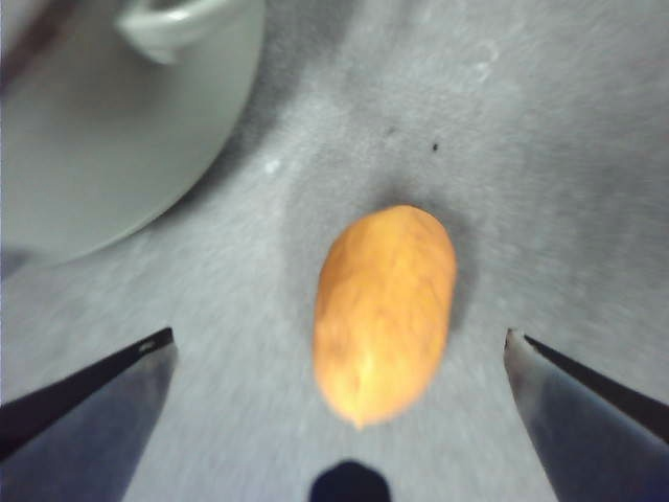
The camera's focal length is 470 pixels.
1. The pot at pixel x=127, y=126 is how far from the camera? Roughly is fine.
163 mm.
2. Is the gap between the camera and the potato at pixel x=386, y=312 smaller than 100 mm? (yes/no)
No.
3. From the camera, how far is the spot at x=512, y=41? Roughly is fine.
247 mm.
